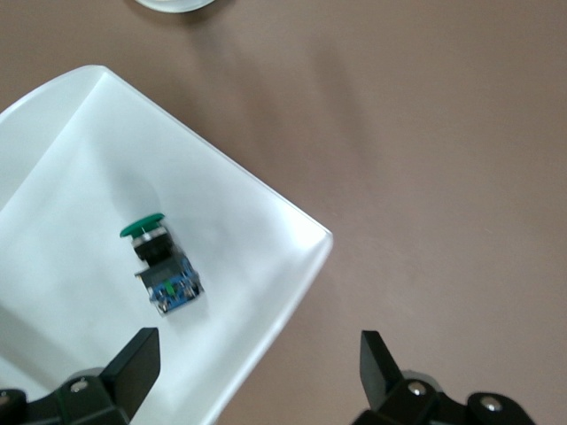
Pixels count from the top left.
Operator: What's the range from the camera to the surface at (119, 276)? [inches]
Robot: 13 inches
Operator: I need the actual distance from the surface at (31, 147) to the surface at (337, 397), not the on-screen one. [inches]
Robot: 16 inches
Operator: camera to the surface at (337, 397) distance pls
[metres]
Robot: 0.37 metres
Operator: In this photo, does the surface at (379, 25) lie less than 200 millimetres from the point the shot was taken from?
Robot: no
